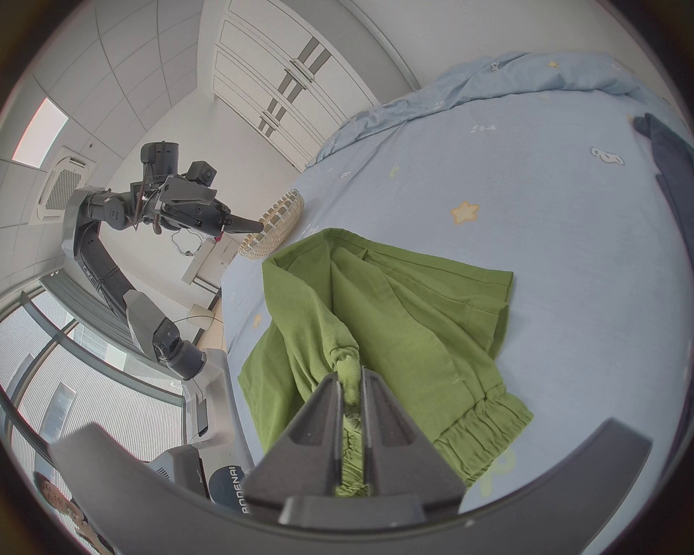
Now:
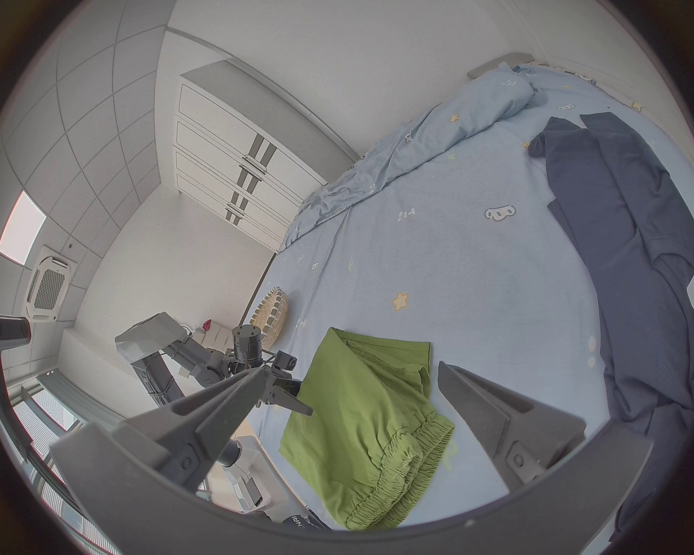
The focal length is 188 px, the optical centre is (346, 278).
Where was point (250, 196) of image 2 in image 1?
[289, 106]
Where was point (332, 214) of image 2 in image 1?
[380, 128]
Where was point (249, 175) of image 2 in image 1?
[294, 81]
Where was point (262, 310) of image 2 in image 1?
[272, 215]
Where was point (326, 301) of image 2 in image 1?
[351, 207]
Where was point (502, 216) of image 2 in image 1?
[611, 159]
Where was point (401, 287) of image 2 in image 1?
[468, 195]
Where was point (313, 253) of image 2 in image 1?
[346, 163]
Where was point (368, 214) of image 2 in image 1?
[429, 127]
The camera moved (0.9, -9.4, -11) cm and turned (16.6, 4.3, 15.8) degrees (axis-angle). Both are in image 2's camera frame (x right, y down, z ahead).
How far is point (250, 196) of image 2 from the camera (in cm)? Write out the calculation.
Same point in image 1: (289, 106)
Lens distortion: too large to triangulate
Depth by eye ≈ 169.2 cm
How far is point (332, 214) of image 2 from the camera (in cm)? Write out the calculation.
Same point in image 1: (380, 128)
Lens distortion: too large to triangulate
Depth by eye ≈ 87.6 cm
